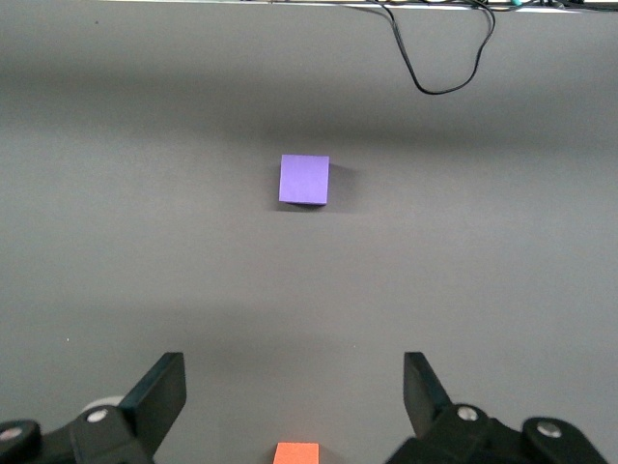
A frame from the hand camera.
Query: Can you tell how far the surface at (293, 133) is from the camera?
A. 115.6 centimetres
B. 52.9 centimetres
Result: B
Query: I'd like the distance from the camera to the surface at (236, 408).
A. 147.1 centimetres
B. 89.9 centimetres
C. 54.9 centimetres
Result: C
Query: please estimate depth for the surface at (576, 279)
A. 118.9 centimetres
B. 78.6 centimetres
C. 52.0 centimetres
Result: C
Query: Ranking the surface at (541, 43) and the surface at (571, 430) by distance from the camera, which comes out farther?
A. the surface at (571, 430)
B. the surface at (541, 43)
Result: B
